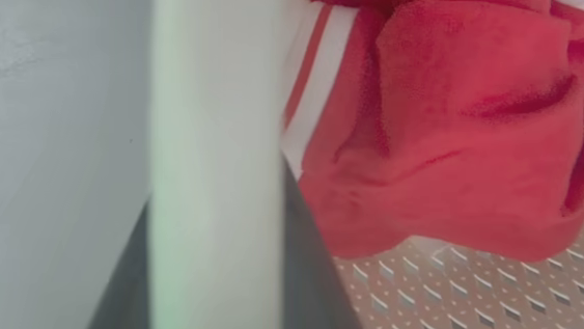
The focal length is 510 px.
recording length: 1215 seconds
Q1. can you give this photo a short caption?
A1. crumpled striped cloth on a perforated surface

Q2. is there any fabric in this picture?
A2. yes, there is

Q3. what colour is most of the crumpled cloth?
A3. it's mostly red.

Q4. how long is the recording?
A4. 1215 seconds

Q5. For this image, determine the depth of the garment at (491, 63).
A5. 0.161 m.

